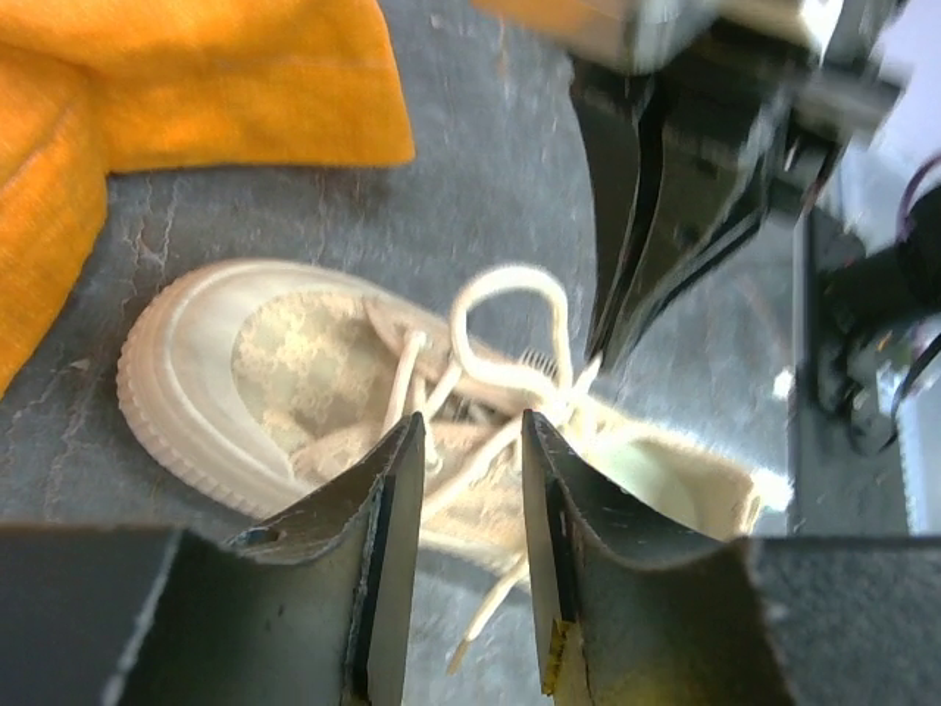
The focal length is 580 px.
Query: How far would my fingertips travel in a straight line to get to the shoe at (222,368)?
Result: 87mm
